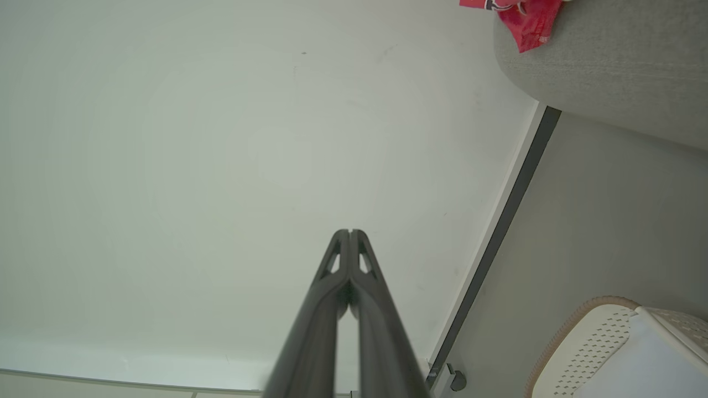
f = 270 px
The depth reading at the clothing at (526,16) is 0.226 m.
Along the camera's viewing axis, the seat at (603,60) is 0.195 m out.
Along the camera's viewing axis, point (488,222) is 0.752 m out.
